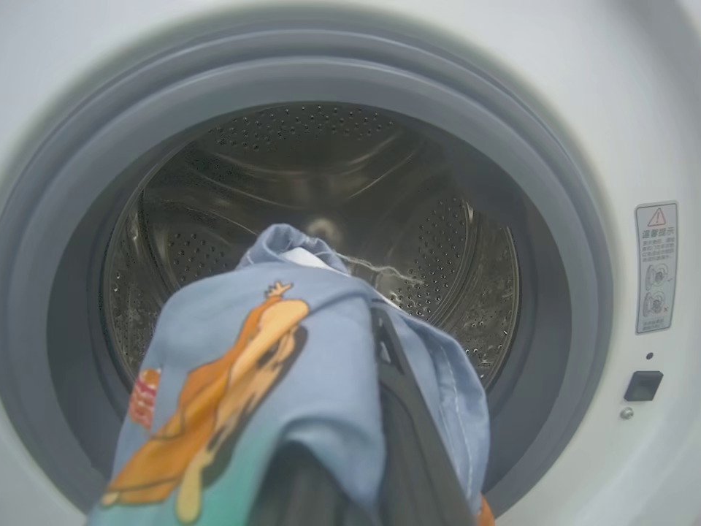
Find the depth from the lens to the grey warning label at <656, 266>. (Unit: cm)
about 19.4 cm
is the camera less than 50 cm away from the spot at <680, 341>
yes
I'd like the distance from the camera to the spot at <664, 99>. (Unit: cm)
about 16.2 cm
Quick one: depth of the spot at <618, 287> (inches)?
about 7.8 in
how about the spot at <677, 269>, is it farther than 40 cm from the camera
no
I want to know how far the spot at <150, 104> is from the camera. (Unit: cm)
about 15.0 cm
